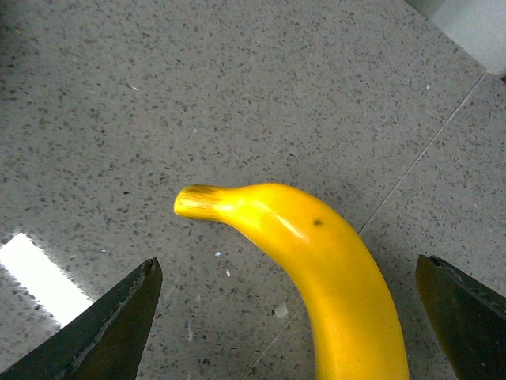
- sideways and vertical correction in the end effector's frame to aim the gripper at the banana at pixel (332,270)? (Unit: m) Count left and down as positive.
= [-0.025, 0.025]
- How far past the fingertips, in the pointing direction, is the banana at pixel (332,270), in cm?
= 2.3
